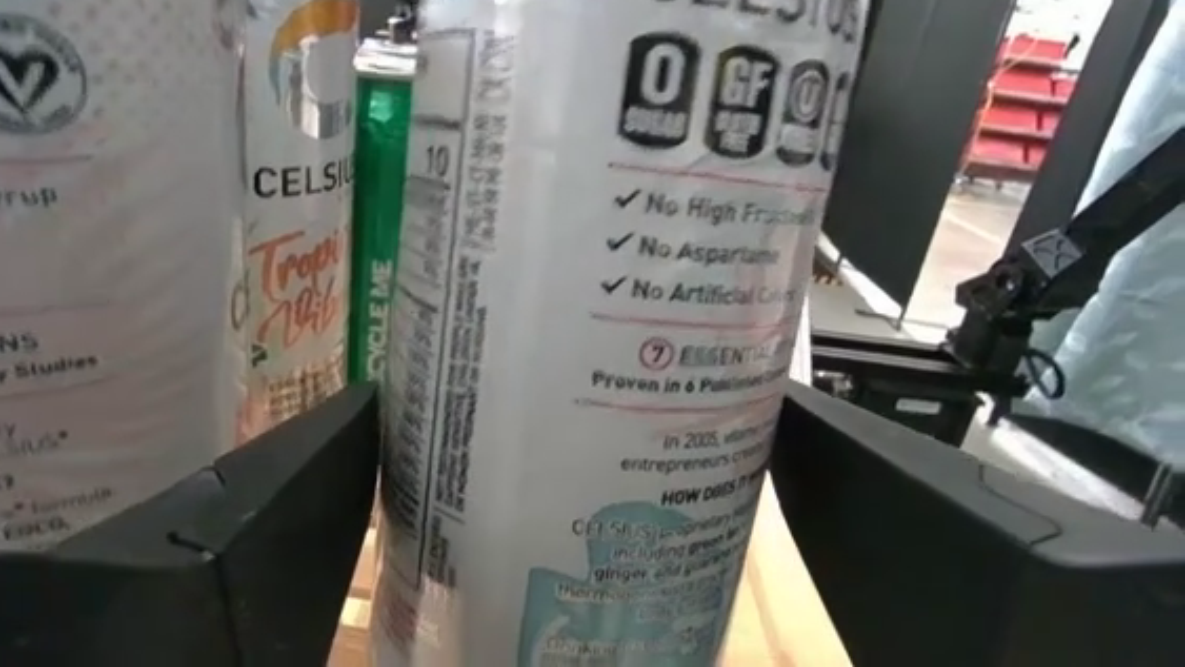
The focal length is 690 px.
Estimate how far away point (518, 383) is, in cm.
7.7
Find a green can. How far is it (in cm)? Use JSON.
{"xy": [388, 57], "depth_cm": 22.1}
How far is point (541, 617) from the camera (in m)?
0.08
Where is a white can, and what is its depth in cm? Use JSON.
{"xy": [640, 36], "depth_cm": 6.7}
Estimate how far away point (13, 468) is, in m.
0.08
